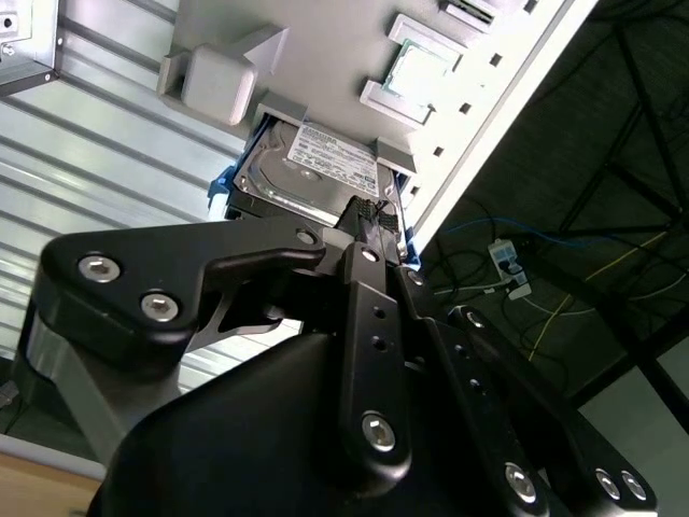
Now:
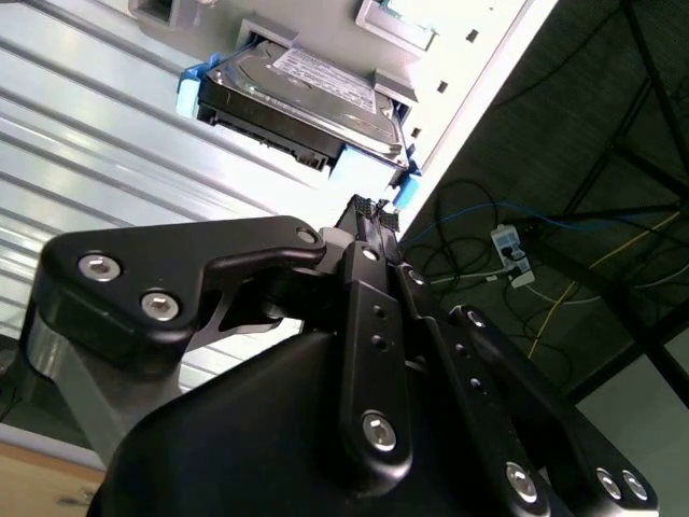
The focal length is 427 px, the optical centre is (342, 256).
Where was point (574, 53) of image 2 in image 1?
[568, 76]
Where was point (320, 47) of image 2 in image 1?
[327, 119]
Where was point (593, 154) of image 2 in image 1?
[588, 172]
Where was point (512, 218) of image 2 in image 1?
[510, 233]
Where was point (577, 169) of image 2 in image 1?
[572, 186]
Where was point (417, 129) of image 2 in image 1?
[415, 187]
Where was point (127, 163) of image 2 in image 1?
[147, 215]
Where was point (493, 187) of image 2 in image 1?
[490, 204]
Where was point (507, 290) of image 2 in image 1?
[504, 302]
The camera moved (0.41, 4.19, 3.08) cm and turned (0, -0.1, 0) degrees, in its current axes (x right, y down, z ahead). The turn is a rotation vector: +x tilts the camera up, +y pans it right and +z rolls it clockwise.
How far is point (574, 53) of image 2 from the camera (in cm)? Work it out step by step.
In image 1: (568, 76)
Lens distortion: small
With the camera's turn undone = (568, 76) rotated by (0, 0.1, 0) degrees = (569, 76)
Parallax in y = 76 − 53 = 23 px
Pixels from centre = 76 − 256 = -180 px
Depth = (focal length × move down − pixels from centre × move ahead) / parallax = (427 × 4.19 − (-180) × 3.08) / 23 = (1789.13 − (-554.4)) / 23 = 2343.53 / 23 = 101.9 cm
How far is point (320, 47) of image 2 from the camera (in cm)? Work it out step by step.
In image 1: (327, 119)
Lens distortion: small
With the camera's turn undone = (327, 119) rotated by (0, 0.1, 0) degrees = (328, 119)
Parallax in y = 119 − 47 = 72 px
Pixels from centre = 119 − 256 = -137 px
Depth = (focal length × move down − pixels from centre × move ahead) / parallax = (427 × 4.19 − (-137) × 3.08) / 72 = (1789.13 − (-421.96)) / 72 = 2211.09 / 72 = 30.7 cm
